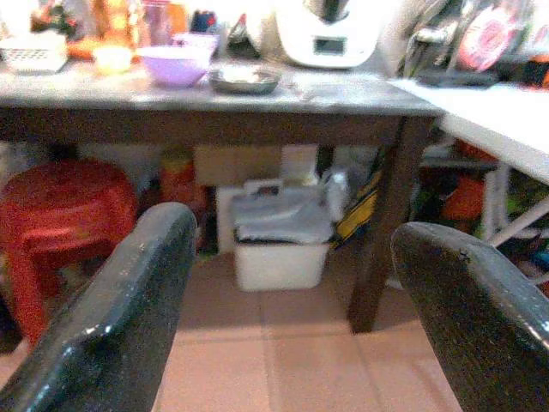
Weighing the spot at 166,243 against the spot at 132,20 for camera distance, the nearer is the spot at 166,243.
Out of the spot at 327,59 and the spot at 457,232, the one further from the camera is the spot at 327,59.
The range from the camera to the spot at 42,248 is 79 cm.
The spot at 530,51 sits 101 cm from the camera.
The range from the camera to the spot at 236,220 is 110 cm.
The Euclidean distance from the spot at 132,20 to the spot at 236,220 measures 68 cm.
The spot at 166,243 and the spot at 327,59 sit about 101 cm from each other.
